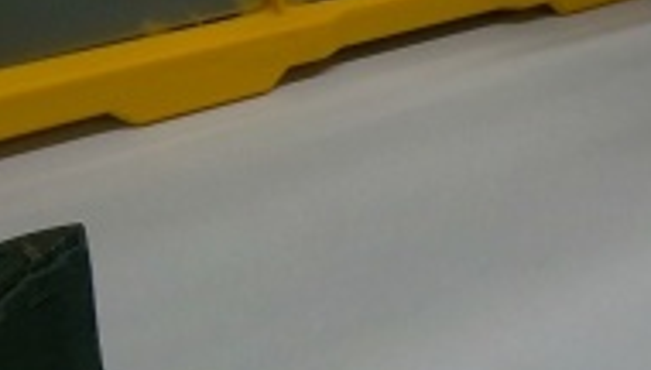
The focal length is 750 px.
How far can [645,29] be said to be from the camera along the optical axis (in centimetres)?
31.8

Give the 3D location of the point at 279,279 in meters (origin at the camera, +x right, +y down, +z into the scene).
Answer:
(-0.012, 0.026, 0.204)

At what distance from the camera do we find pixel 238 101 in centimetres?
27.4

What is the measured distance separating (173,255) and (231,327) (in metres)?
0.033

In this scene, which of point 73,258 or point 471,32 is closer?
point 73,258

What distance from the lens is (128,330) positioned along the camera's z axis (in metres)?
0.190

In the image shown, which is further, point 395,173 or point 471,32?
point 471,32

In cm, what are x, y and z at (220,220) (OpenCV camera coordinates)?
(-3.0, 1.1, 22.3)

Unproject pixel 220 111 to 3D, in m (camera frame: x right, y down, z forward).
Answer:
(-0.036, -0.026, 0.269)

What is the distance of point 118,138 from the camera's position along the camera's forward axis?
0.842 ft

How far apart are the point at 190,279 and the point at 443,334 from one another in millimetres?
70

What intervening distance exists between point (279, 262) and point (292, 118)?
7.2cm

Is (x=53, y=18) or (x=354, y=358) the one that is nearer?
(x=354, y=358)

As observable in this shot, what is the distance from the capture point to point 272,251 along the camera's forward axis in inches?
8.34

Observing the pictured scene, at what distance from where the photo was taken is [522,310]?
192mm

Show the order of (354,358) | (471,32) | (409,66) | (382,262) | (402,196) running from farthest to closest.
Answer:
(471,32)
(409,66)
(402,196)
(382,262)
(354,358)

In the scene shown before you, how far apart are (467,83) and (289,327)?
0.445 ft

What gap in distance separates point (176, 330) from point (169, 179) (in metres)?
0.063

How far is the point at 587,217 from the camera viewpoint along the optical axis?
0.221 metres

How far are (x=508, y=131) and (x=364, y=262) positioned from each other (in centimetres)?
8.3

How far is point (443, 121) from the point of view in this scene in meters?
0.263

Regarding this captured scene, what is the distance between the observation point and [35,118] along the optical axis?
243 mm

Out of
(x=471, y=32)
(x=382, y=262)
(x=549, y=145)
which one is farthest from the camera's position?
(x=471, y=32)
